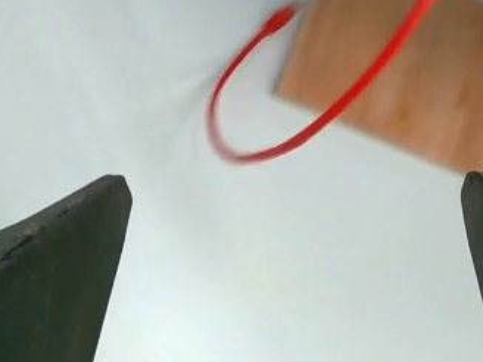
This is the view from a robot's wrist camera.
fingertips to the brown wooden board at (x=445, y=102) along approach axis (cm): 26
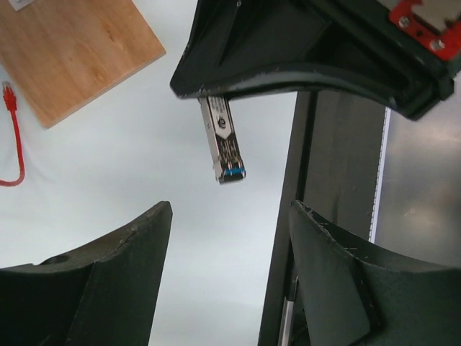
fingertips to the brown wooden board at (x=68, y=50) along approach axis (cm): 34
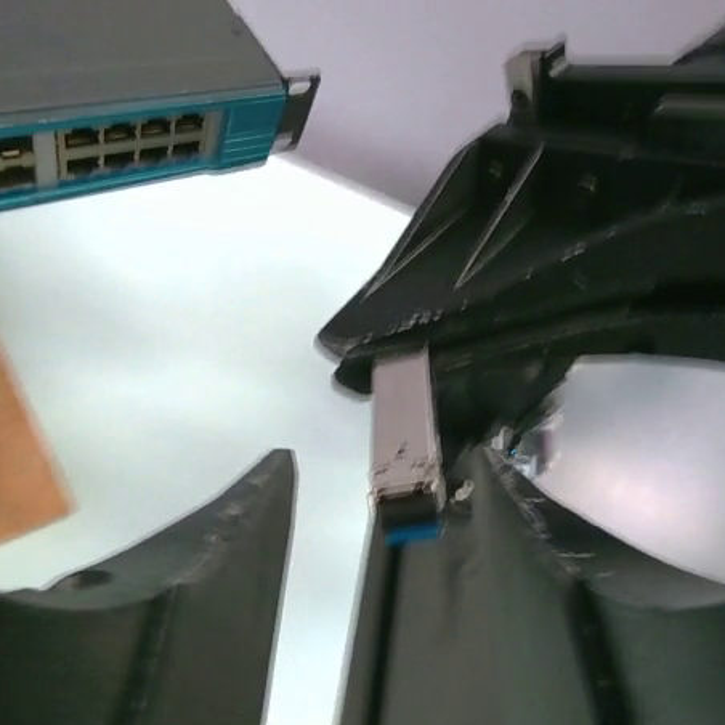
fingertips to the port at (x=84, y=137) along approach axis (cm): 13
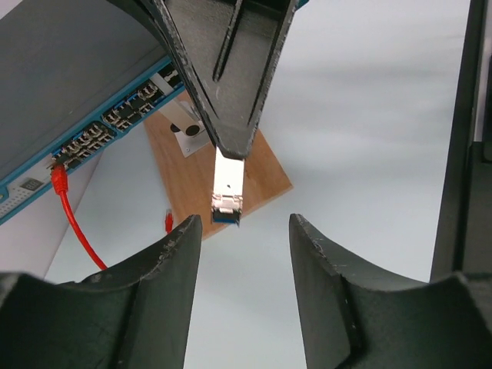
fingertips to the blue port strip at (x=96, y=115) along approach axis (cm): 15
